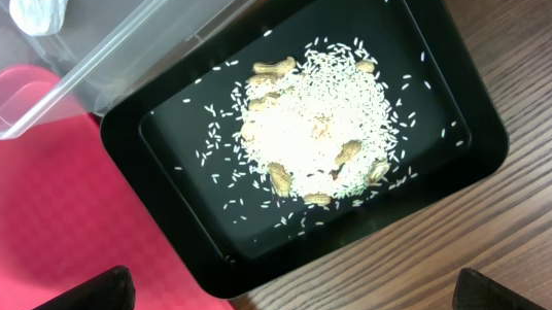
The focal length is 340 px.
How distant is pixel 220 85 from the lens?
287 mm

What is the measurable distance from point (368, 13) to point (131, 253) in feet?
1.02

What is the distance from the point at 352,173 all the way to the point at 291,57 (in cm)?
10.9

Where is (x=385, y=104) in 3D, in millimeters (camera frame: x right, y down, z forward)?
(89, -41, 267)

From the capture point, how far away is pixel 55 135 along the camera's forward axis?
0.32m

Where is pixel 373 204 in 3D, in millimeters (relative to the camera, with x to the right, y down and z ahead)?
(85, 43, 286)

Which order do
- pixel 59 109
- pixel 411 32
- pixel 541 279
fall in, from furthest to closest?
pixel 541 279, pixel 411 32, pixel 59 109

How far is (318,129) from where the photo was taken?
0.908 ft

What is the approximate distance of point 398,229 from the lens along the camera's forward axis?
29.2cm

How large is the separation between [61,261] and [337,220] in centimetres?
28.8

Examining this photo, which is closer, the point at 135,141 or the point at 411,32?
the point at 411,32

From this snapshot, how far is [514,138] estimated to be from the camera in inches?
10.18

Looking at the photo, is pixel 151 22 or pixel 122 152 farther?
pixel 122 152

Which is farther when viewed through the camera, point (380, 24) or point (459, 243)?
point (459, 243)

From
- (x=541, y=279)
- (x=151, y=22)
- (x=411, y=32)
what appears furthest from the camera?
(x=541, y=279)

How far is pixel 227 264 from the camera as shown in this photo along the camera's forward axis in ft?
1.05

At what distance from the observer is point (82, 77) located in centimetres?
20.2

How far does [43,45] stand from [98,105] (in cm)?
7.3

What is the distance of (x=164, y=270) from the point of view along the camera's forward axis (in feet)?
1.10

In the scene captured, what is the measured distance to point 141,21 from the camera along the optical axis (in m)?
0.19

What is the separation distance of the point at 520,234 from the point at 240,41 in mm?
289

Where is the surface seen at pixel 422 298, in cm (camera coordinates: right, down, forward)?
(13.8, 13.4, 30.2)

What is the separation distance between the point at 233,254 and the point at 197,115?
0.14 m
